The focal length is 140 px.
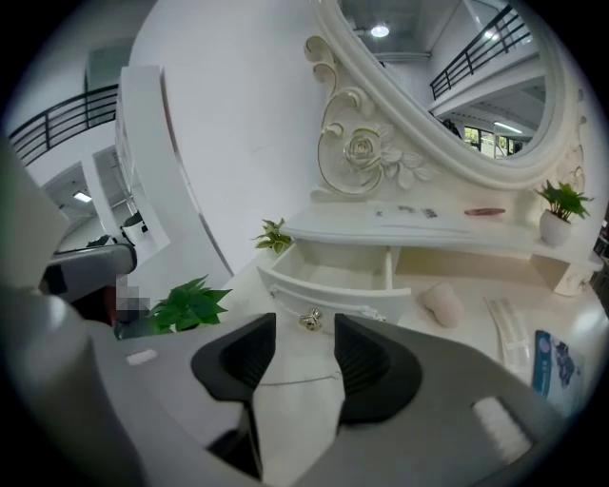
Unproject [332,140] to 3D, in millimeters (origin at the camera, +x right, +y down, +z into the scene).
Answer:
(51, -181, 221)

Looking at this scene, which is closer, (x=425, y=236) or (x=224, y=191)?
(x=425, y=236)

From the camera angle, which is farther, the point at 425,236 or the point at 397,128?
the point at 397,128

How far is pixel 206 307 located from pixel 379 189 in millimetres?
317

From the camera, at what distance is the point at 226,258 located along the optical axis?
3.375 ft

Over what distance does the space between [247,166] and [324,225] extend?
0.41 metres

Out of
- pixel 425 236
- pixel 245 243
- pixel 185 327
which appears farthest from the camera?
pixel 245 243

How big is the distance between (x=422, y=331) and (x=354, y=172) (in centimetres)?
26.3

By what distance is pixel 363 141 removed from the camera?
0.19 m

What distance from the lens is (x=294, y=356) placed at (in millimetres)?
143

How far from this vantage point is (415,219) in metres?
0.17

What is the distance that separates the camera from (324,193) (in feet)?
0.94

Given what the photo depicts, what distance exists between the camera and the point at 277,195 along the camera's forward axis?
17.79 inches

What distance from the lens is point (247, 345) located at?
0.07 meters

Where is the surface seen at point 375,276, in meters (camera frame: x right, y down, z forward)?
(0.113, 0.054, 0.209)

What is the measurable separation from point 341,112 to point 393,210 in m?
0.18

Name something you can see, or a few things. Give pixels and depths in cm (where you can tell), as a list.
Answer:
- raised shelf [382, 226]: 16.7 cm
- white pot [554, 228]

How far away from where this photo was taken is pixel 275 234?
0.26m
